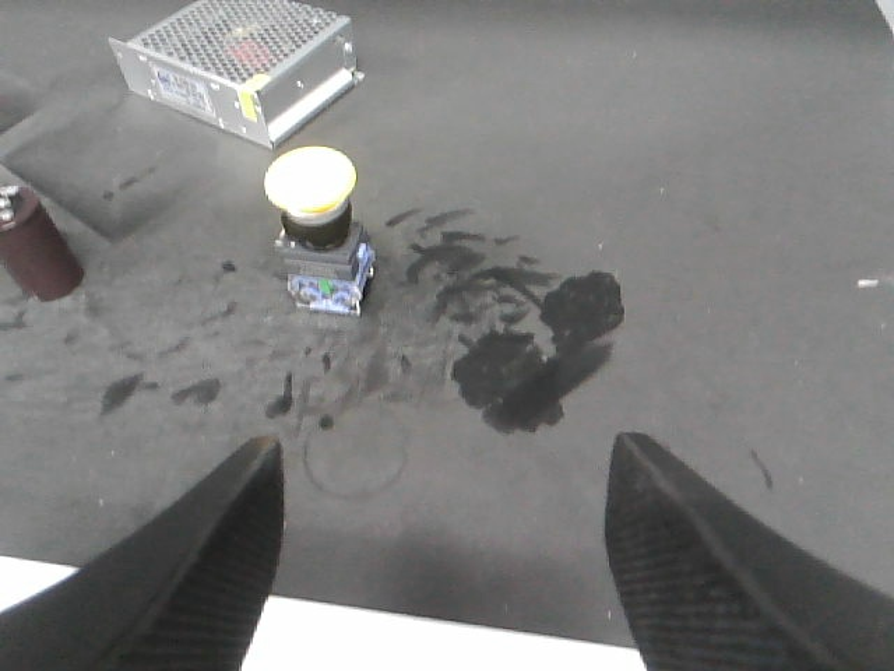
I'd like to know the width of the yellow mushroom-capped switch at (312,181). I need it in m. 0.039
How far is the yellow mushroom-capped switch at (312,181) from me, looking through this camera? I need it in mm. 295
